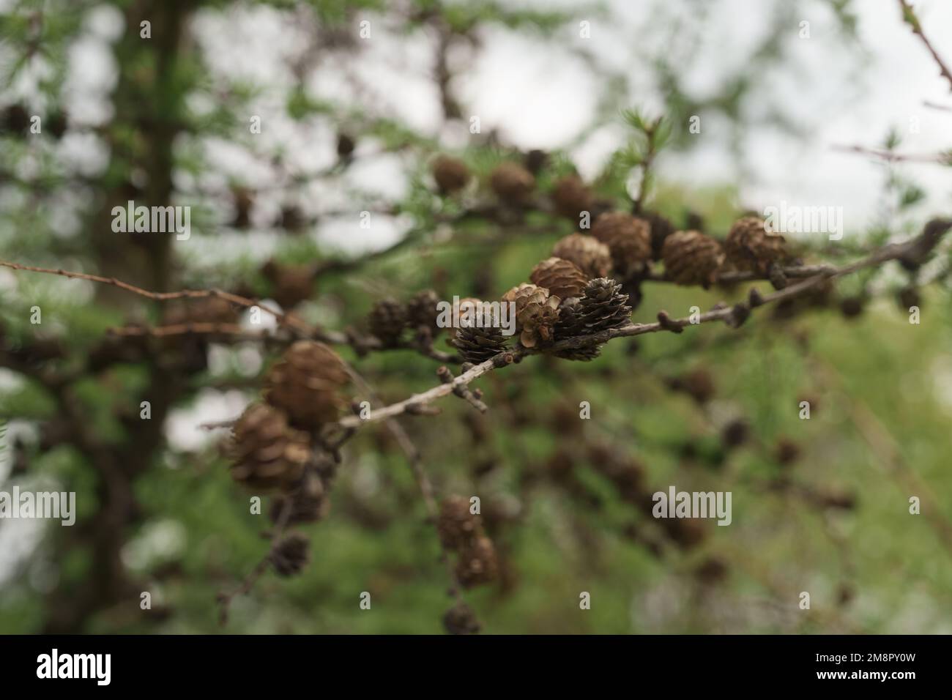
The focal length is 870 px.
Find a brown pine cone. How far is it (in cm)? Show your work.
Position in the image: (307, 384)
Endpoints: (302, 427), (313, 340)
Size in the image = √((313 - 302)² + (427 - 340)²) = 88 px
True size ≈ 2.7 cm
Distance from the camera = focal length × true size / size in the image = 870 × 2.7 / 88 = 26.7 cm
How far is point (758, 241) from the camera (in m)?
0.327
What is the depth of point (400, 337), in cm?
35.1
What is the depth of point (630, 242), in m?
0.342
